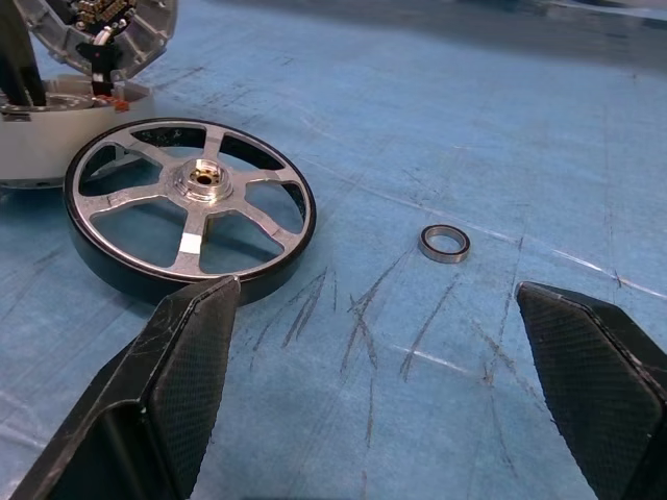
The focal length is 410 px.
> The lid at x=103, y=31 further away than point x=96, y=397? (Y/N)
Y
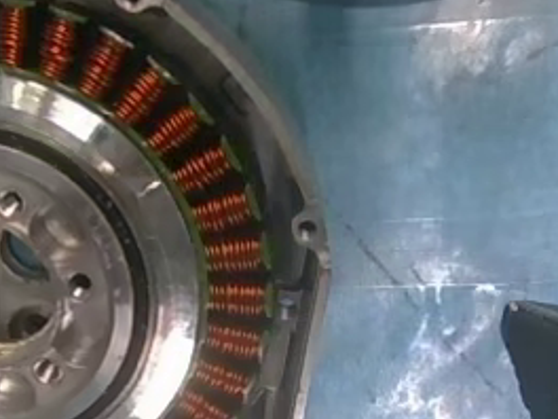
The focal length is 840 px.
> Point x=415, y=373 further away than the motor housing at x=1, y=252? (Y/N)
Y
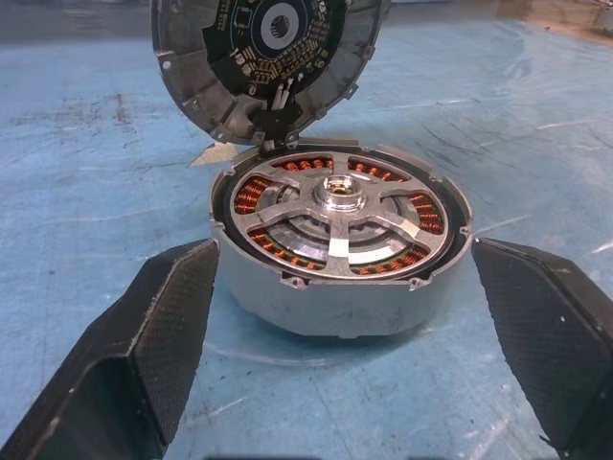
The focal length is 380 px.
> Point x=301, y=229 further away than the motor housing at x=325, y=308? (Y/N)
Y
